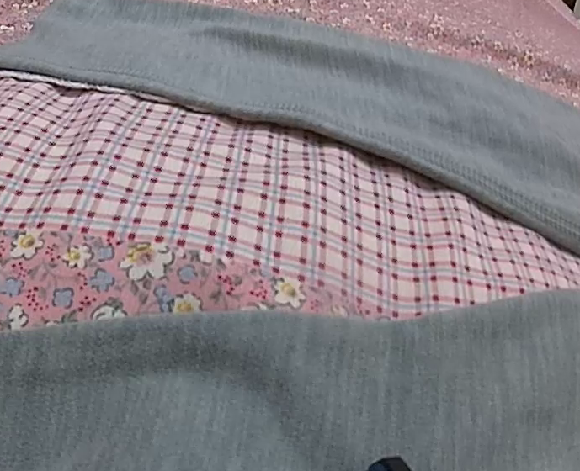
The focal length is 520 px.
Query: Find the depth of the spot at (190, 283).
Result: roughly 12.5 cm
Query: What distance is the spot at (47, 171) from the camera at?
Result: roughly 14.5 cm
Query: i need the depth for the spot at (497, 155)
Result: roughly 21.9 cm
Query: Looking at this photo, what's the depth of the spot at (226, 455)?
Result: roughly 9.8 cm
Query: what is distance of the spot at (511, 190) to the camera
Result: roughly 19.7 cm
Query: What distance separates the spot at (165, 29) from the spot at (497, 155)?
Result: roughly 18.1 cm
